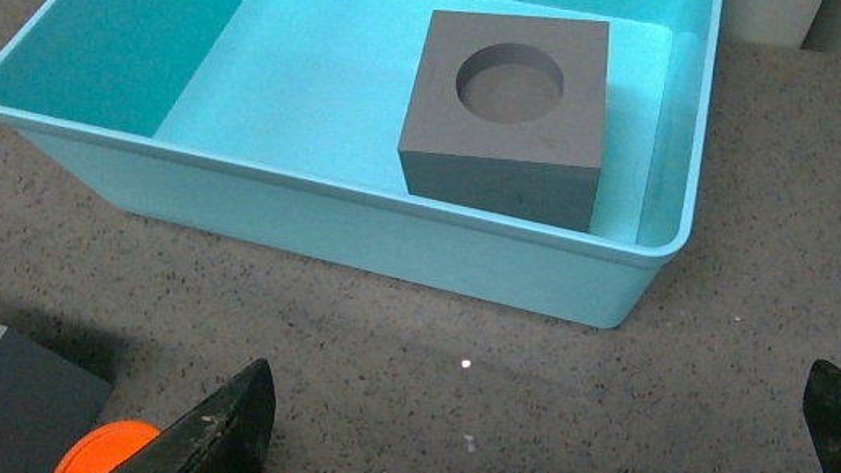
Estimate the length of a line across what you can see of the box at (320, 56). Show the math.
True size ≈ 31.9 cm
Opposite edges: (32, 18), (708, 108)
Size in pixels = sqrt((708 - 32)^2 + (108 - 18)^2) = 682 px
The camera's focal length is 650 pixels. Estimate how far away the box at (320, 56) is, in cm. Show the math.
Distance = focal length * true size / size in pixels = 650 * 31.9 / 682 = 30.4 cm
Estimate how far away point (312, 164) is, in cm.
38.3
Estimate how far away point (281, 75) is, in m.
0.42
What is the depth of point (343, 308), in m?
0.34
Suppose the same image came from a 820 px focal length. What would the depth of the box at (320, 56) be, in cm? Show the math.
Distance = focal length * true size / size in pixels = 820 * 31.9 / 682 = 38.4 cm
